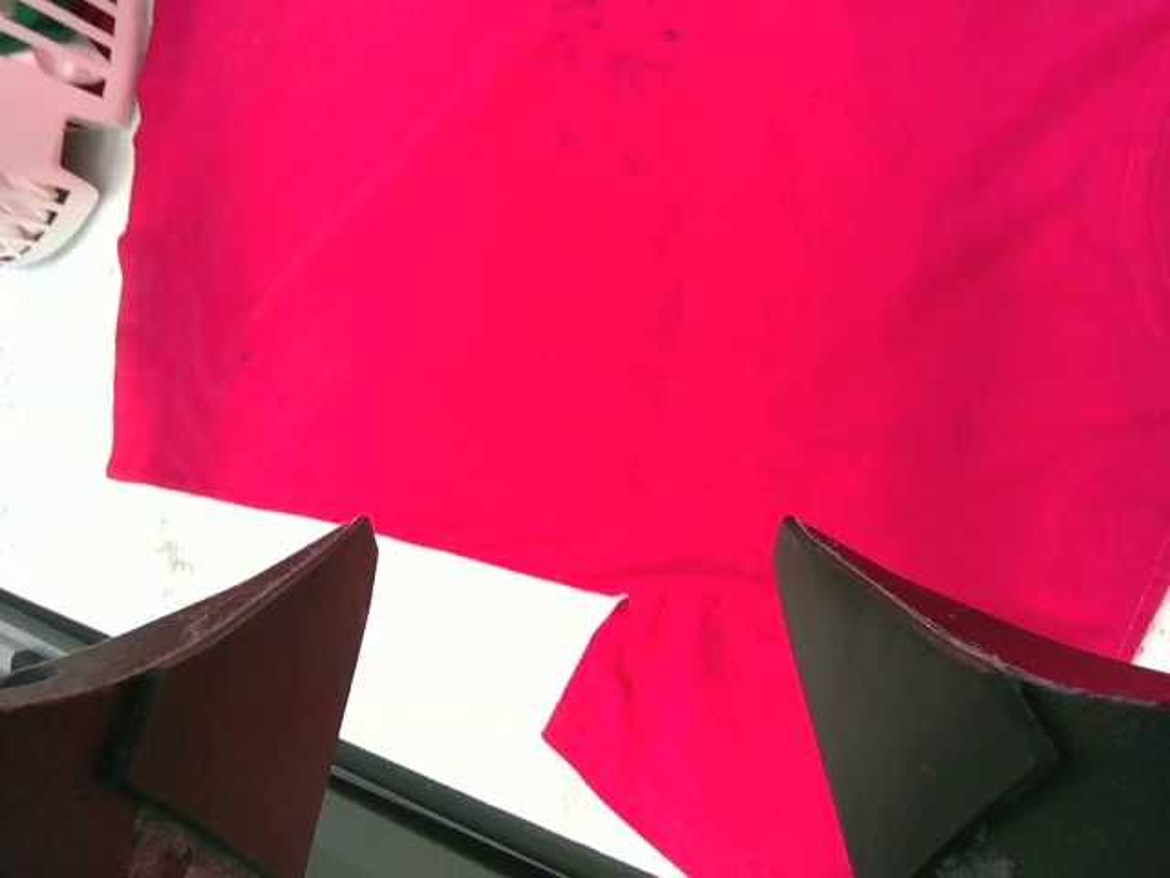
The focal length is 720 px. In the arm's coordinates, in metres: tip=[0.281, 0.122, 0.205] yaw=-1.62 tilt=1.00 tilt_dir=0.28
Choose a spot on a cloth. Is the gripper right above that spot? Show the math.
Cloth: at (582, 291)
Where the gripper would land: (769, 505)
Offset right in the picture ≈ -0.090 m
Offset up in the picture ≈ 0.107 m
Picture right, in the arm's axes = (cos(yaw), sin(yaw)) = (cos(-1.62), sin(-1.62)) = (-0.049, -0.999)
Picture up, in the arm's axes = (-sin(yaw), cos(yaw)) = (0.999, -0.049)
Move = offset right × picture right + offset up × picture up = -0.090 × (-0.049, -0.999) + 0.107 × (0.999, -0.049) = (0.111, 0.085) m
New position = tip + move = (0.281, 0.122) + (0.111, 0.085) = (0.392, 0.207) m
Distance to move = √(0.111² + 0.085²) = 0.140 m
Lined up (within 0.02 m)? 0.140 ≥ 0.02, so no
